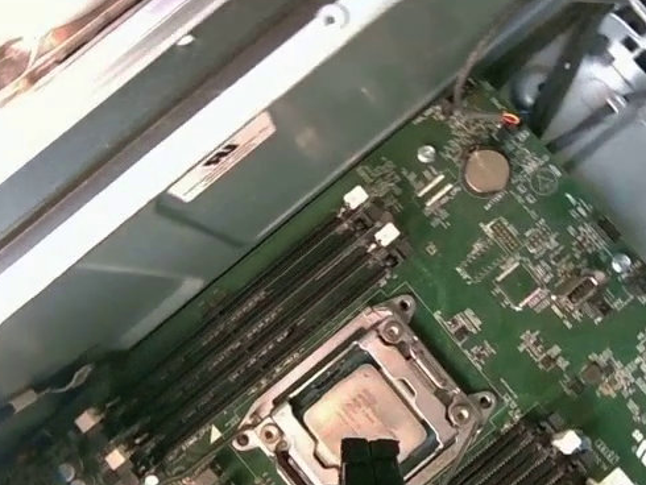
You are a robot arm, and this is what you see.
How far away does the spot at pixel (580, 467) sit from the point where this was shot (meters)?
0.213 m

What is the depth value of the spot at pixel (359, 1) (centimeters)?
9.2 cm

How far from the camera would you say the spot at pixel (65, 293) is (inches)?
5.6 in

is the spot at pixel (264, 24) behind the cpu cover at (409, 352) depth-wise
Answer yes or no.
No

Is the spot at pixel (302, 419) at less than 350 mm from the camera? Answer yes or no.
Yes

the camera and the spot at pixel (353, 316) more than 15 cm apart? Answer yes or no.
Yes

